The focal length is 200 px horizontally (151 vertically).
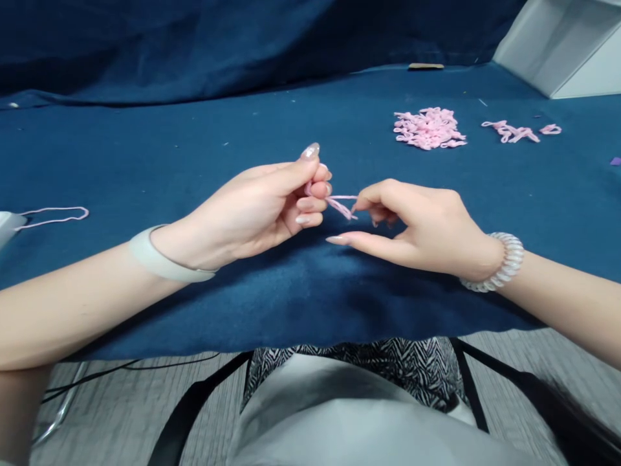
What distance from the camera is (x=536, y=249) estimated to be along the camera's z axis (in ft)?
0.652

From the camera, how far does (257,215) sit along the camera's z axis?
0.428 feet

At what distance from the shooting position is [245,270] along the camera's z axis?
0.734 ft

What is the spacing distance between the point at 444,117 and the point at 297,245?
373 millimetres

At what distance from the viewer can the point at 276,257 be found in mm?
228

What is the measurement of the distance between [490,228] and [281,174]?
0.246m

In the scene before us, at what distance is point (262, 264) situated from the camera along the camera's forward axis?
0.225m

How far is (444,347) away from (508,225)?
317mm

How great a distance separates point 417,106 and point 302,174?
0.400 metres

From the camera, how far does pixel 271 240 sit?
0.538 ft

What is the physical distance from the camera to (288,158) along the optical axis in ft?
1.069

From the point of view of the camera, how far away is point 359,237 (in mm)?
153

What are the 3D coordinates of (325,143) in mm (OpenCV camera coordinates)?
(26, -196, 333)

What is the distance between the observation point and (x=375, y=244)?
149 millimetres

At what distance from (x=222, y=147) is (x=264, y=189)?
29.6 cm

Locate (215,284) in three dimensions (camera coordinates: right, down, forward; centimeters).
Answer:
(-9.6, 7.1, 22.1)

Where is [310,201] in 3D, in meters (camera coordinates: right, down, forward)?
(0.001, -0.029, 0.145)
